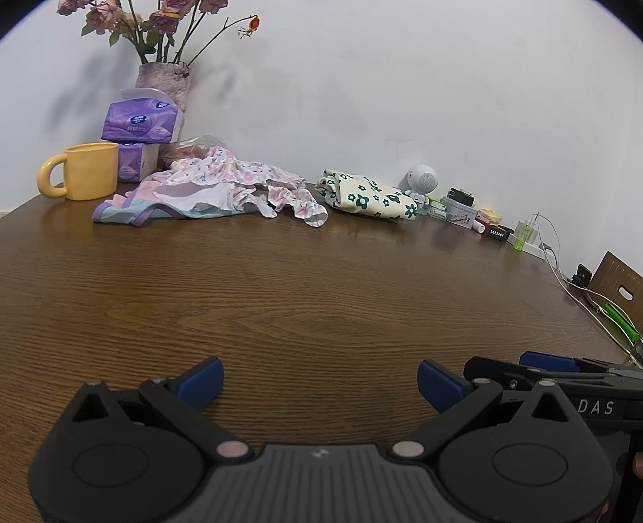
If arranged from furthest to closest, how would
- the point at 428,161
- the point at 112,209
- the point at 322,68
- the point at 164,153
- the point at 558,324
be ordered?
the point at 428,161 → the point at 322,68 → the point at 164,153 → the point at 558,324 → the point at 112,209

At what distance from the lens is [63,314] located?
154mm

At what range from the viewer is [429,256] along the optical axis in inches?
17.71

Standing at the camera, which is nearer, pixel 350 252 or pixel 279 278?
pixel 279 278

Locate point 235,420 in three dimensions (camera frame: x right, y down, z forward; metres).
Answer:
(-0.043, 0.064, 0.138)

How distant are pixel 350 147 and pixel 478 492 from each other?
784 millimetres

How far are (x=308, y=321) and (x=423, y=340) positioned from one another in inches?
3.88

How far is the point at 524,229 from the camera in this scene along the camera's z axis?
81.4 centimetres

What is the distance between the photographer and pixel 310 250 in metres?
0.345

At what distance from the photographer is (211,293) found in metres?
0.225

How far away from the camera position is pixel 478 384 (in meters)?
0.093

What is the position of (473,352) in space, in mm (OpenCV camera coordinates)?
(137, 53, 245)

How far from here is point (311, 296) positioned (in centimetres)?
25.9

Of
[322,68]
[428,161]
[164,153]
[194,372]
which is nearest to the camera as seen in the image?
[194,372]

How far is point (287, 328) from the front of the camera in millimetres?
213

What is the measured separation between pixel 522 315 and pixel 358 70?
664 mm

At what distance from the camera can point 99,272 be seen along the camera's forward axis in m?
0.204

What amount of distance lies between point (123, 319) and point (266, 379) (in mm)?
107

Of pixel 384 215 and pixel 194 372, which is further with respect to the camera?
pixel 384 215

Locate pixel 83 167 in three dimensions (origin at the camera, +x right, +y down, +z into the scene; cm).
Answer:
(-33.9, -17.9, 29.9)

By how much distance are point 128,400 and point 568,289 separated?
34.68 inches

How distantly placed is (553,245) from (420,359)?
1303 mm

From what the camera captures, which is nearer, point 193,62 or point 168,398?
point 168,398
